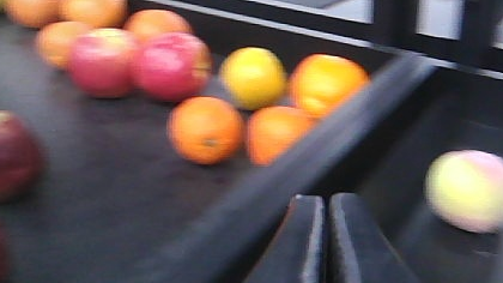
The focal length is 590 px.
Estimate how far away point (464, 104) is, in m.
0.795
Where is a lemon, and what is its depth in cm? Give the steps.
Location: (252, 73)
Endpoints: (228, 90), (280, 63)
Size in pixels = √((280 - 228)² + (90 - 63)²) = 59 px
Actual size ≈ 7.6 cm
Depth = focal length · actual size / size in pixels = 590 · 7.6 / 59 = 76.0 cm
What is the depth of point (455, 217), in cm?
56.3
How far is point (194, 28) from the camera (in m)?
0.990
